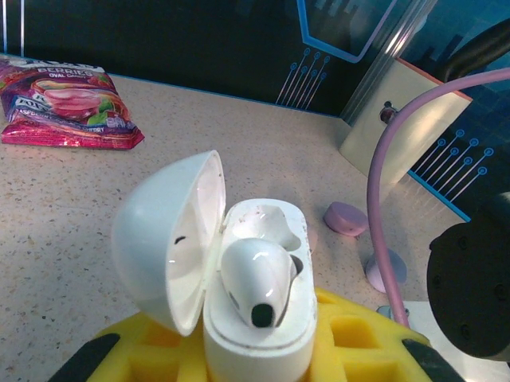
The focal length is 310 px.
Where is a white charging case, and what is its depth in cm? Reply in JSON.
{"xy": [259, 359], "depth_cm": 4.6}
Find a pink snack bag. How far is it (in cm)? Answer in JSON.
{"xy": [64, 107], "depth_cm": 31.7}
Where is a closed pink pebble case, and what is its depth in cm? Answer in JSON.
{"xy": [347, 219], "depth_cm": 39.2}
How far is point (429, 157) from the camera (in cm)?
77.4
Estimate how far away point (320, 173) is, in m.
0.527
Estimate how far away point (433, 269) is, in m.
0.160
